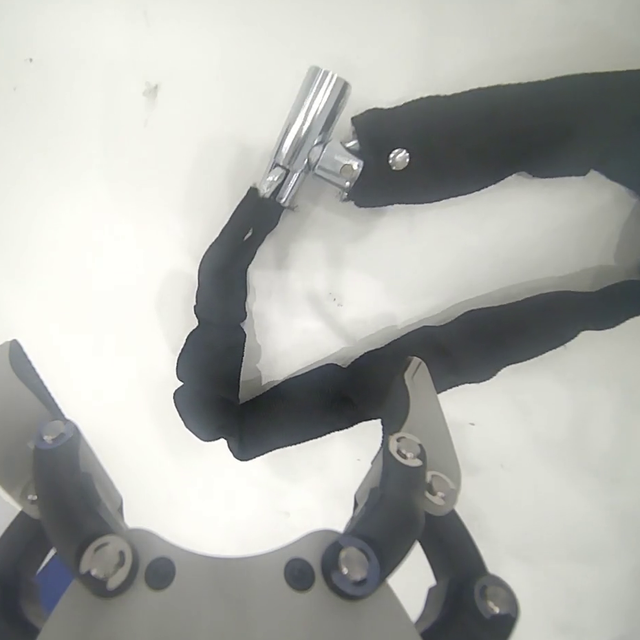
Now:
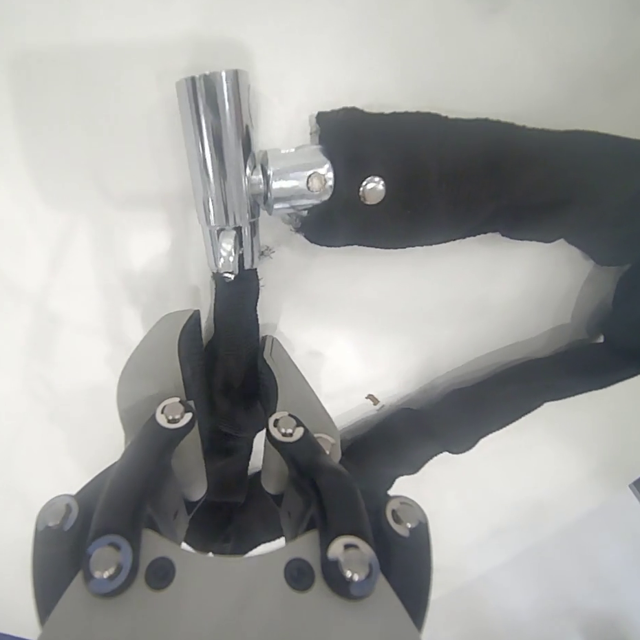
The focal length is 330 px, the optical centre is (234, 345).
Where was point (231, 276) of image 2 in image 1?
moved
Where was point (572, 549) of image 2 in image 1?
out of view
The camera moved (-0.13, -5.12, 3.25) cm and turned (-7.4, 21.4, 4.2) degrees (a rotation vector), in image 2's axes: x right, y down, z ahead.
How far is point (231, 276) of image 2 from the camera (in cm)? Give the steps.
In image 1: it moved, so can't triangulate
Estimated depth ~ 11.1 cm
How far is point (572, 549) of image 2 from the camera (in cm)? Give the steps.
In image 1: out of view, so can't triangulate
Estimated depth ~ 22.3 cm
